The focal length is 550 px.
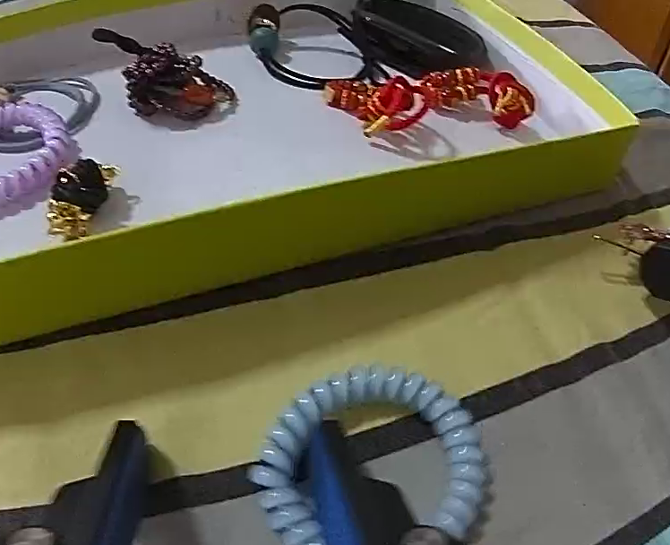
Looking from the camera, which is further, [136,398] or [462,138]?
[462,138]

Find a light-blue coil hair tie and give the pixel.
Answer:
[426, 411]

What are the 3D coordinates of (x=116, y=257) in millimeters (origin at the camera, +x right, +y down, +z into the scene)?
(-50, -4, 121)

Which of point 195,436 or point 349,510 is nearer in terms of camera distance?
point 349,510

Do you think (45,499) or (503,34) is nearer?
(45,499)

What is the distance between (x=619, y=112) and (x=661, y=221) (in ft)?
0.163

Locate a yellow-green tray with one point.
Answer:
[238, 259]

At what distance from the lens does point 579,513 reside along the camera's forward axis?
0.124 m

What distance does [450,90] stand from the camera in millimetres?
217

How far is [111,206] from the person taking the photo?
0.163 meters

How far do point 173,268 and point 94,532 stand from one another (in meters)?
0.072

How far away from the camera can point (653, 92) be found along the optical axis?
0.916 ft

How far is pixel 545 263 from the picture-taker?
178mm

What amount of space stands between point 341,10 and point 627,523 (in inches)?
9.88

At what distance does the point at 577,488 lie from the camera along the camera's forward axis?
5.05 inches

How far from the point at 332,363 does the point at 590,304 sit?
0.092 meters

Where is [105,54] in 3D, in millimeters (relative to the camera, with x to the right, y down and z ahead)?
(-101, -101, 221)

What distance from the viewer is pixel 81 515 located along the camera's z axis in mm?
79

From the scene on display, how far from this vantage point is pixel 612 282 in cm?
17.8
